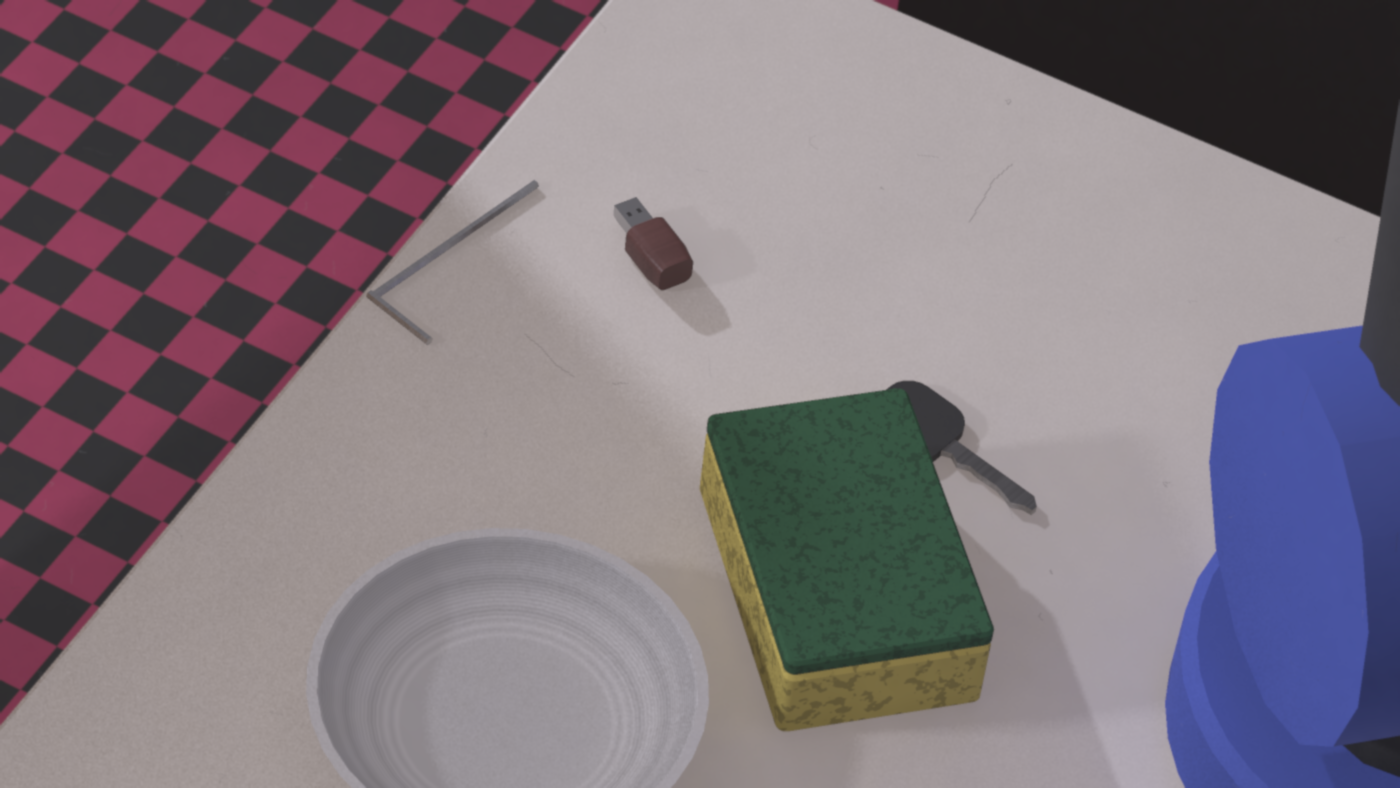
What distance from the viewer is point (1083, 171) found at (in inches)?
52.56

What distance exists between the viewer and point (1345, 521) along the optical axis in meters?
1.060

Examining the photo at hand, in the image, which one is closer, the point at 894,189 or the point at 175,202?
the point at 894,189

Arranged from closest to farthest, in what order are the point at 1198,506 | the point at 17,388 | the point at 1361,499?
the point at 1361,499 < the point at 1198,506 < the point at 17,388

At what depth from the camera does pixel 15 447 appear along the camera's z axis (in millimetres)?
2100

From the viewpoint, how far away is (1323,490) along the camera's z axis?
107.1 centimetres

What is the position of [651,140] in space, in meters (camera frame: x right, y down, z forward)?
(-0.015, -0.080, 1.329)

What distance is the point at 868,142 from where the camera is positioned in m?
1.336

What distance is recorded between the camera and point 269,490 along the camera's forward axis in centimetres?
122.4

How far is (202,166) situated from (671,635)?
1107mm

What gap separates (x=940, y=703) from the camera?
1.186 metres

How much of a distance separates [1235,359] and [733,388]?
195 millimetres

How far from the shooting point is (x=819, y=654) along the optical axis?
3.797ft

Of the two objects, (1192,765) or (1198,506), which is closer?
(1192,765)

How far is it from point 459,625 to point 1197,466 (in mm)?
232

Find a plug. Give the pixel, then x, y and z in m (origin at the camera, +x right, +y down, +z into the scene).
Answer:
[653, 245], at (-0.014, -0.045, 1.283)

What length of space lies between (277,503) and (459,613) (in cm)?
6.9

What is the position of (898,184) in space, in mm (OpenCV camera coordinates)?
(63, -66, 1325)
